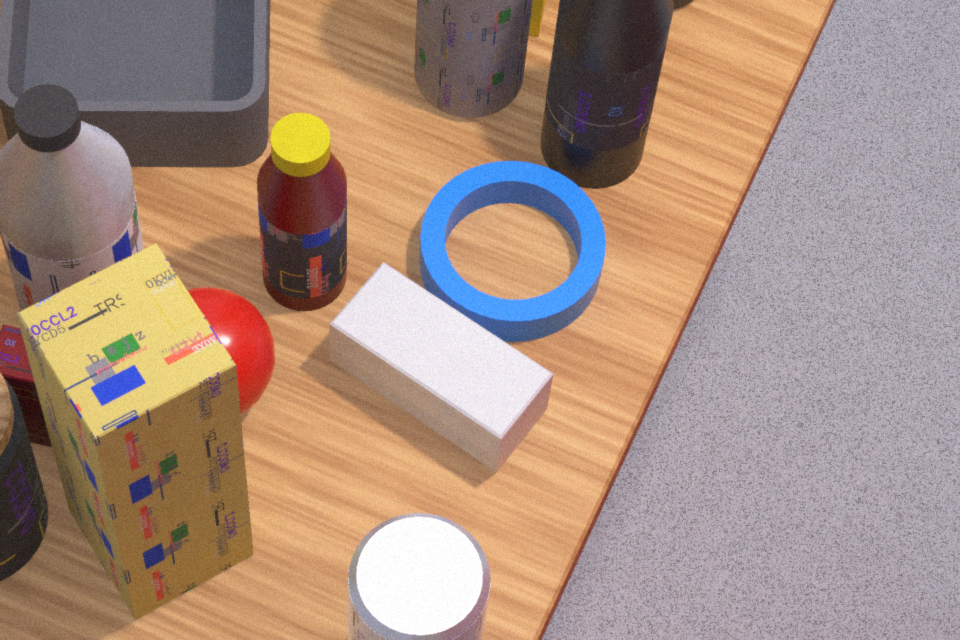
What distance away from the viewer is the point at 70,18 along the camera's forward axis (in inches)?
52.27

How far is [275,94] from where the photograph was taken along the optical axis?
1.314 metres

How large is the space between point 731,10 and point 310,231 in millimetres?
334

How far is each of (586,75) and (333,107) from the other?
0.591 feet

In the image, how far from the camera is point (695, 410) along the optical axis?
84.73 inches

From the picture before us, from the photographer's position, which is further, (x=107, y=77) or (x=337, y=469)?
(x=107, y=77)

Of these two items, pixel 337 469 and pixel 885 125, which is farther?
pixel 885 125

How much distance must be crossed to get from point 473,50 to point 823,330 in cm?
102.4

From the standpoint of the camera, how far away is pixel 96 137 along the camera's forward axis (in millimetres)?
1099

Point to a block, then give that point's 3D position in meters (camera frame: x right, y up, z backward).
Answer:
(440, 366), at (-0.021, -0.024, -1.185)

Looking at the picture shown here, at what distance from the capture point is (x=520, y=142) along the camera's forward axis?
1307 mm

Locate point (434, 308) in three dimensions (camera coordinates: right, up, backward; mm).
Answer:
(-24, 6, -1202)

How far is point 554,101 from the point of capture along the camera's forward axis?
124.6 cm

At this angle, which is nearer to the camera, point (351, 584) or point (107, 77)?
point (351, 584)

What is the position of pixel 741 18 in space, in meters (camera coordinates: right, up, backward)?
(0.157, 0.181, -1.357)

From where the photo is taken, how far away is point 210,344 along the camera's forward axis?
0.990 metres

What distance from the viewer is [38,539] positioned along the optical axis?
1.160 metres

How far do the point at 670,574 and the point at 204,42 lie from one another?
0.909 meters

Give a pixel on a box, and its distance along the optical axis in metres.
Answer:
(143, 427), 0.984 metres
